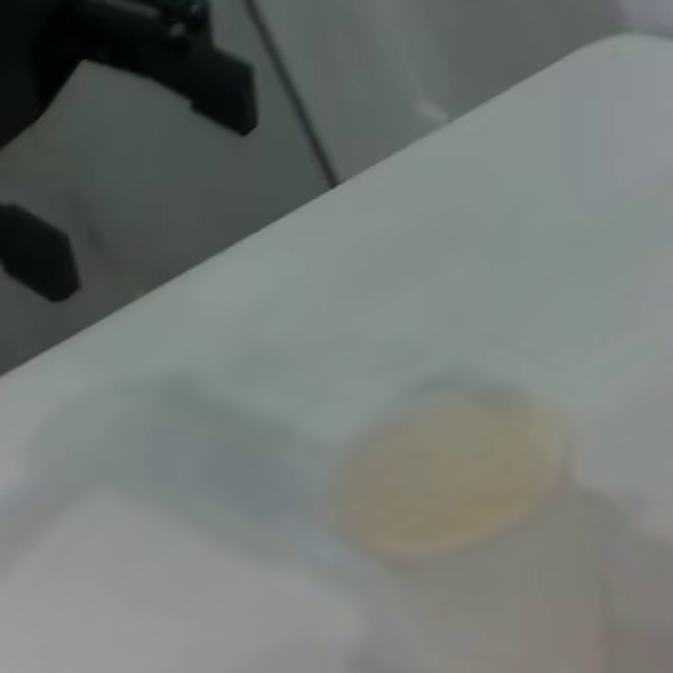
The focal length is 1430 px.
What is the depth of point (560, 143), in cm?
74.6
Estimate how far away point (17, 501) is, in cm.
63.8
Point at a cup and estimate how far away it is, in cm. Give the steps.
Position in the image: (456, 501)
Edges: (403, 615), (578, 502)
Size in pixels = sqrt((578 - 403)^2 + (615 - 502)^2) = 208 px
Actual size: about 5.9 cm
Depth = focal length * actual size / size in pixels = 1430 * 5.9 / 208 = 40.6 cm
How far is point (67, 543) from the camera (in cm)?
59.3
